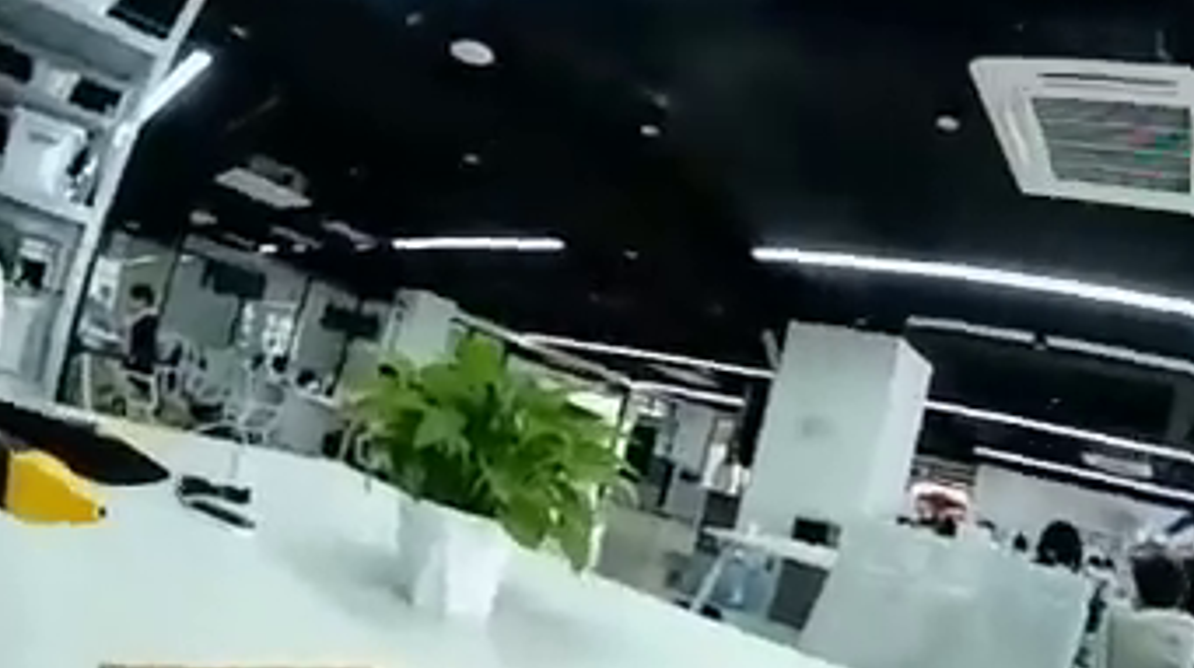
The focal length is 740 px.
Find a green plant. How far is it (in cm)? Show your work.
Location: (470, 431)
Edges: (458, 508), (517, 373)
Apparent size = sqrt((517 - 458)**2 + (508 - 373)**2) = 147 px
Real size ~ 17.4 cm
Depth = focal length * real size / apparent size = 740 * 17.4 / 147 = 87.6 cm
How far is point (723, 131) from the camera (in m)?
3.33
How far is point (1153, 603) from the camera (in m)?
2.24
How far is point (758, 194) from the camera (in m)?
3.88
